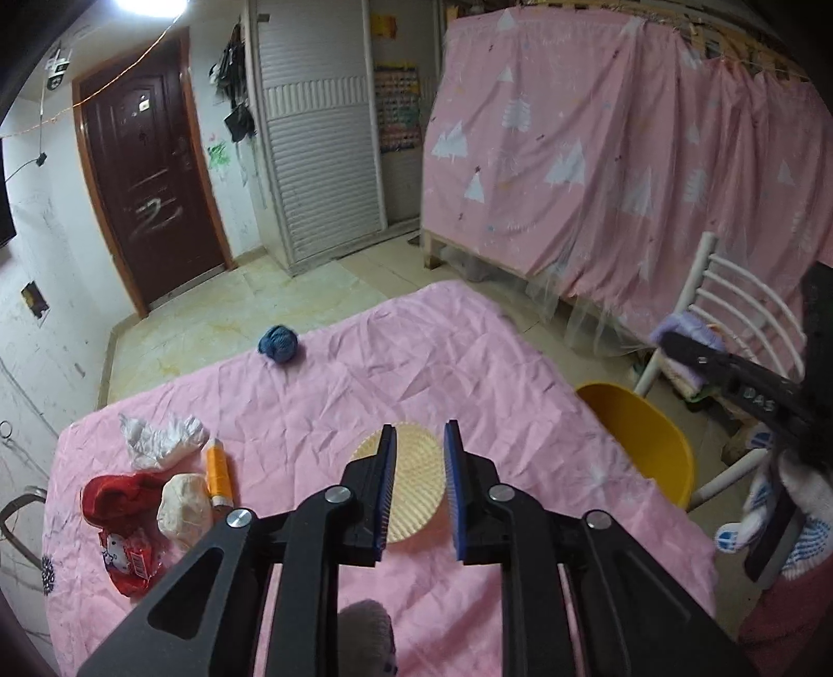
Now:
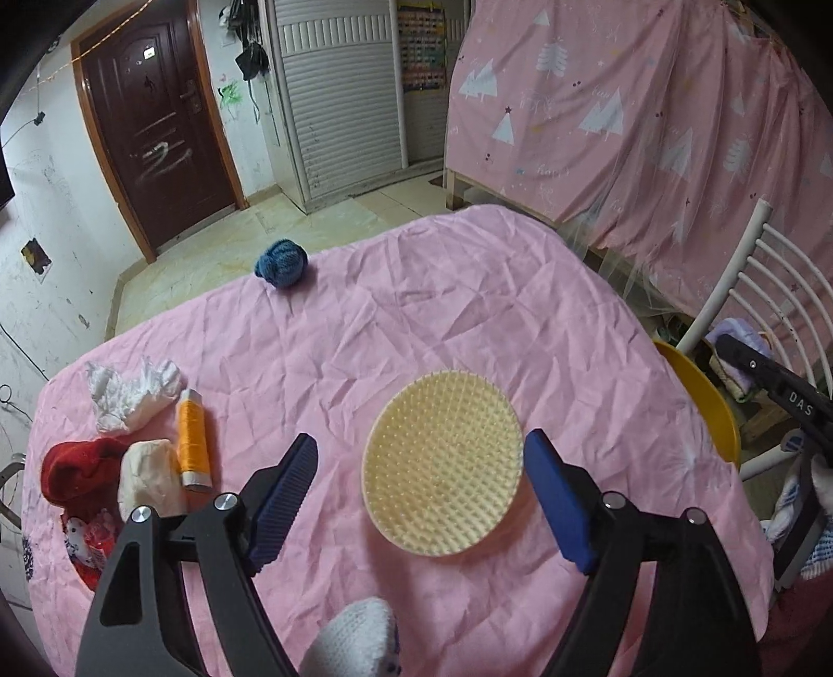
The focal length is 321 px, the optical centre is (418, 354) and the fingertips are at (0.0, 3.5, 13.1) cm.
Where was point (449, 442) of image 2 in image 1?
[400, 469]
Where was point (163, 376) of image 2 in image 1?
[189, 428]
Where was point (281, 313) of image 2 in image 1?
[280, 383]
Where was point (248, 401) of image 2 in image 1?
[259, 447]
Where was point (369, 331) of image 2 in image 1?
[346, 396]
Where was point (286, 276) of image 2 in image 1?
[282, 354]
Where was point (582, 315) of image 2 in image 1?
[506, 375]
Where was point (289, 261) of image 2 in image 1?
[284, 342]
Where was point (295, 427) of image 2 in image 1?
[294, 465]
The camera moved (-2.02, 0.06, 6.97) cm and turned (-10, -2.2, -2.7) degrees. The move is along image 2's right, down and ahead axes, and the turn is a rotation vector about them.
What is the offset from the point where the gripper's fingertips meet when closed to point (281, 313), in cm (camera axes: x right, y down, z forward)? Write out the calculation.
In image 1: (280, 383)
Lens distortion: too large to triangulate
Depth ≈ 20.0 cm
Right of the camera ≈ -9.2 cm
Down from the camera ≈ -2.8 cm
From the fingertips = (right, down, depth) - fingertips = (-9.2, -2.8, 20.0) - (0.0, 3.5, 13.1) = (-9.2, -6.3, 6.9) cm
Between the fingers? no
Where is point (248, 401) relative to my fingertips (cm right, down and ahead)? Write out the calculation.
In image 1: (259, 447)
Lens distortion: too large to triangulate
Depth ≈ 16.2 cm
Right of the camera ≈ -9.6 cm
Down from the camera ≈ 2.6 cm
From the fingertips = (right, down, depth) - fingertips = (-9.6, 2.6, 16.2) - (0.0, 3.5, 13.1) = (-9.6, -0.9, 3.1) cm
Between the fingers? no
